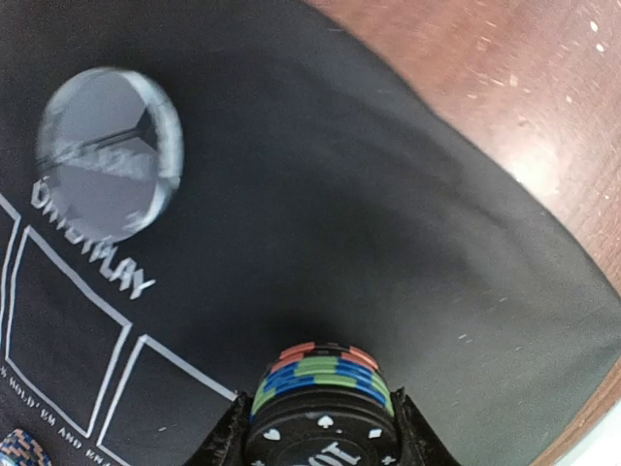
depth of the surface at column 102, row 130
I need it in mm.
around 88 mm
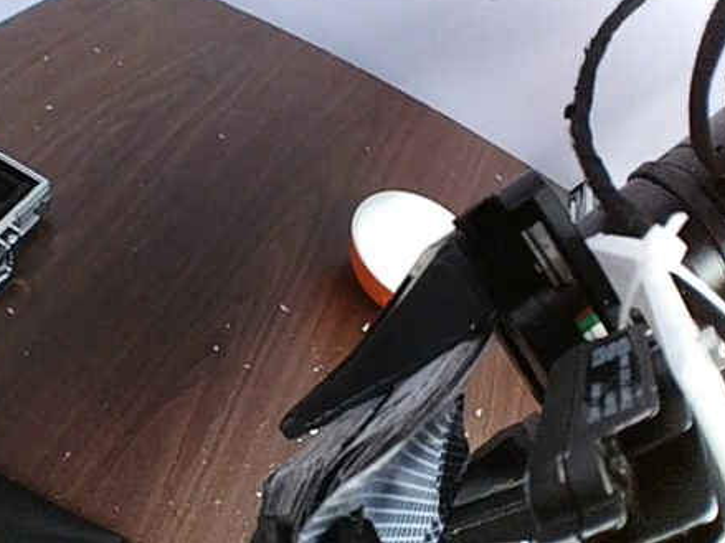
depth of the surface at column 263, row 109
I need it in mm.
around 564 mm
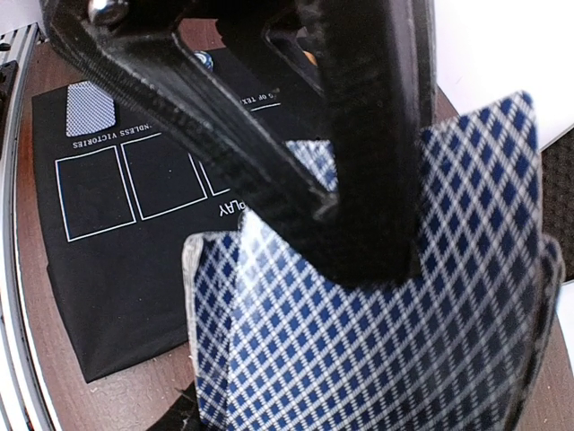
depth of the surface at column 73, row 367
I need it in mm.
around 205 mm
